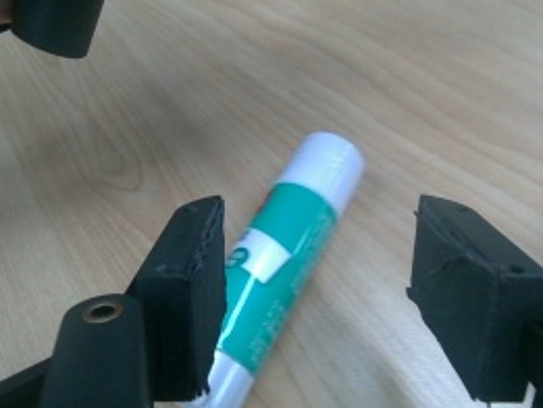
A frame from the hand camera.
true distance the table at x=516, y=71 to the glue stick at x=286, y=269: 0.15 meters.
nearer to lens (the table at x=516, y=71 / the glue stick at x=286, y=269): The glue stick.
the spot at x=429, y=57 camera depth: 0.22 meters.
